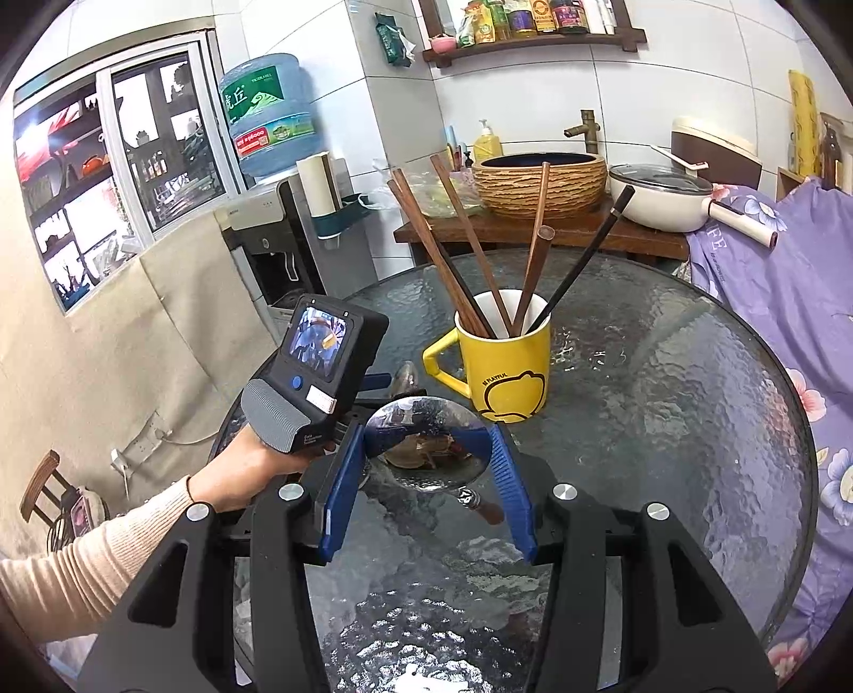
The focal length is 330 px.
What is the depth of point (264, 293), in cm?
107.8
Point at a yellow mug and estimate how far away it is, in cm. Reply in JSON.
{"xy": [505, 371], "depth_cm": 27.5}
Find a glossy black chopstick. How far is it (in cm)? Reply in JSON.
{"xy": [626, 195], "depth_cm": 17.0}
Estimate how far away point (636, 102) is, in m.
0.675
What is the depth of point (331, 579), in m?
0.216
